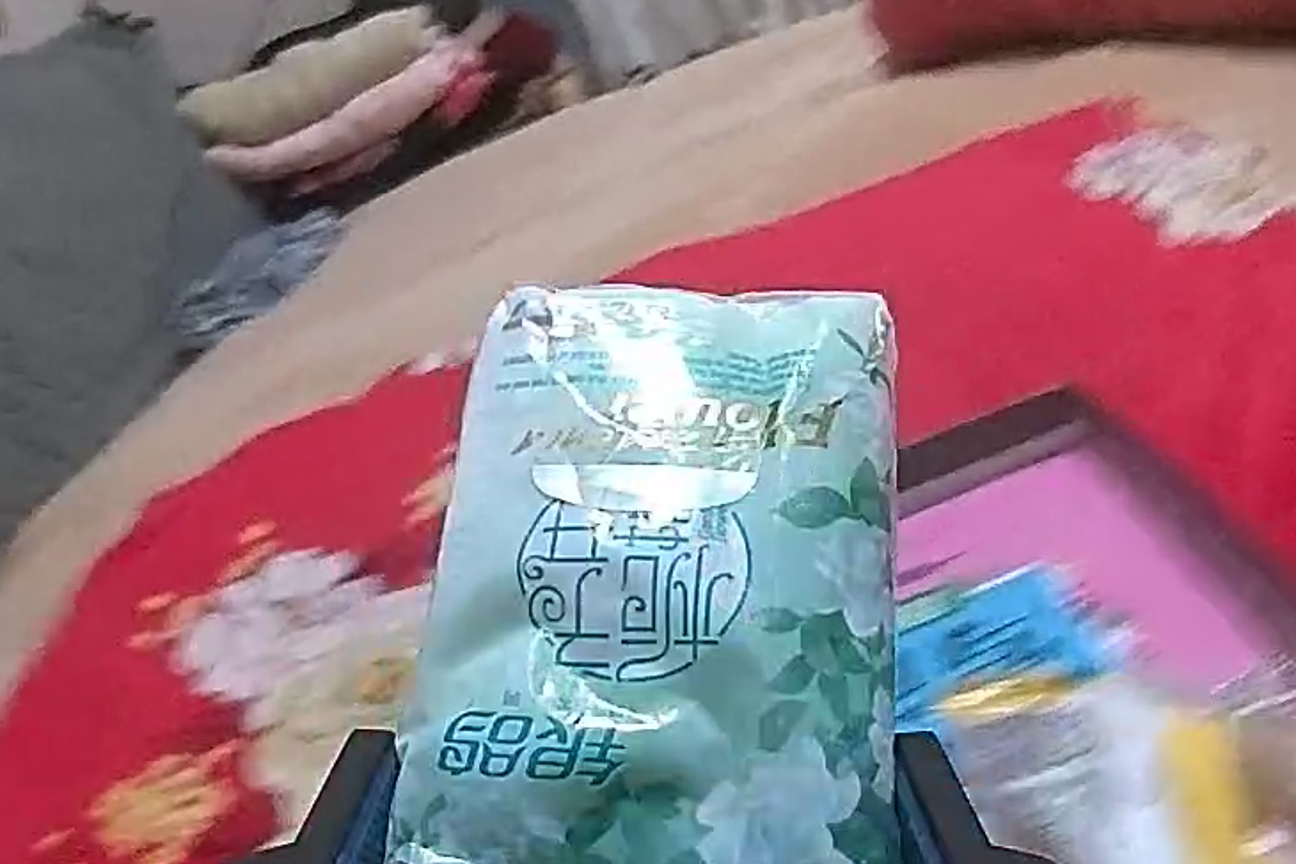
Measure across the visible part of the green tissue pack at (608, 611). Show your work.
Actual span: about 4.8 cm
Endpoints: (430, 611), (893, 611)
Apparent span = 893 - 430 = 463 px
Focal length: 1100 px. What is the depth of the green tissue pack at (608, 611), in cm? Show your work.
Distance from the camera = focal length * actual span / apparent span = 1100 * 4.8 / 463 = 11.4 cm
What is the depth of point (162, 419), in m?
1.164
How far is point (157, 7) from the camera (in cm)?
256.4
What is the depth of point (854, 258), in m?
0.704
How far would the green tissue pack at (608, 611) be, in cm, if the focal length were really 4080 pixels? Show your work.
Distance from the camera = focal length * actual span / apparent span = 4080 * 4.8 / 463 = 42.3 cm
